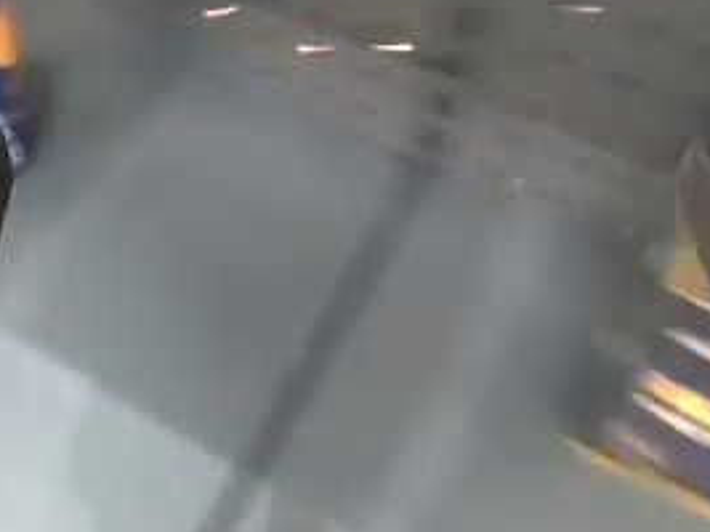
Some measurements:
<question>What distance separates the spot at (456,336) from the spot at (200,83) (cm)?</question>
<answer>Looks like 19.0 centimeters.</answer>
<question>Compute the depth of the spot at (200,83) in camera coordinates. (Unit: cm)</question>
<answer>The depth is 45.2 centimeters.</answer>
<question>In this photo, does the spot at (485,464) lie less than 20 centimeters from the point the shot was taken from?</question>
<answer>No</answer>
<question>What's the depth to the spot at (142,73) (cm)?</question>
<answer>The camera is 45.2 centimeters from the spot at (142,73).</answer>
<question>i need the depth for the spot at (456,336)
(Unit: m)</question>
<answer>The camera is 0.391 meters from the spot at (456,336).</answer>
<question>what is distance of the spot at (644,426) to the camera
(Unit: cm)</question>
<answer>About 37.4 centimeters.</answer>
